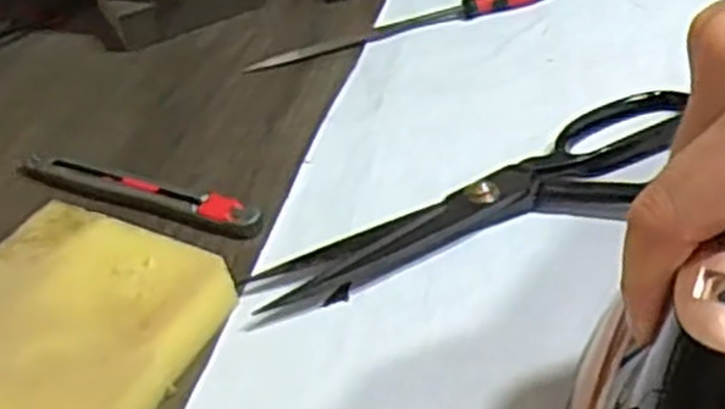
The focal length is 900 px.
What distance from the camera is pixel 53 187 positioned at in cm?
46.7

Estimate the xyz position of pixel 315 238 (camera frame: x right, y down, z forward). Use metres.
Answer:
(-0.022, 0.016, 0.417)

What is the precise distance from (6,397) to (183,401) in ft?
0.21

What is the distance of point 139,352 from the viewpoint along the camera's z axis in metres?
0.36

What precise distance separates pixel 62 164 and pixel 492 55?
0.807ft

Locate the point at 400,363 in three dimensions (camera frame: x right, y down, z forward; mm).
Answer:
(16, 64, 362)

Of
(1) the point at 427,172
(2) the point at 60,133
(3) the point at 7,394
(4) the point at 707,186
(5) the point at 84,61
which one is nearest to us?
(4) the point at 707,186

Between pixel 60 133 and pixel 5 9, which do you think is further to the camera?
pixel 5 9

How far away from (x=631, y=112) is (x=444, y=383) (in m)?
0.20

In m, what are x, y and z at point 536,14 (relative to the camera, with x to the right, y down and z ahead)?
(0.108, -0.118, 0.553)

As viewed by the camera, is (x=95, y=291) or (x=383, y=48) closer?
(x=95, y=291)

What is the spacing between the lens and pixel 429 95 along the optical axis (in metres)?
0.49

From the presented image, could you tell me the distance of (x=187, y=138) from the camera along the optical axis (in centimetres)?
48.7

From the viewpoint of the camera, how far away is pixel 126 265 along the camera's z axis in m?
0.39

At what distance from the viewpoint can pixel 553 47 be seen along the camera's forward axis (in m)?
0.52

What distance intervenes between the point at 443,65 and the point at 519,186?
0.13 metres

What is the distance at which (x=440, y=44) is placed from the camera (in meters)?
0.54

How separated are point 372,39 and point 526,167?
0.16 meters

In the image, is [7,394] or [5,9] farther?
[5,9]

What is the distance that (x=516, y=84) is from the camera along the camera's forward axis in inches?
19.57

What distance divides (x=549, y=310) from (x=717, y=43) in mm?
180

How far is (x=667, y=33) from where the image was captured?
51.8 centimetres

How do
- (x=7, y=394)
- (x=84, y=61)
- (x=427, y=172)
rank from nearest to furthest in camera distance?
1. (x=7, y=394)
2. (x=427, y=172)
3. (x=84, y=61)
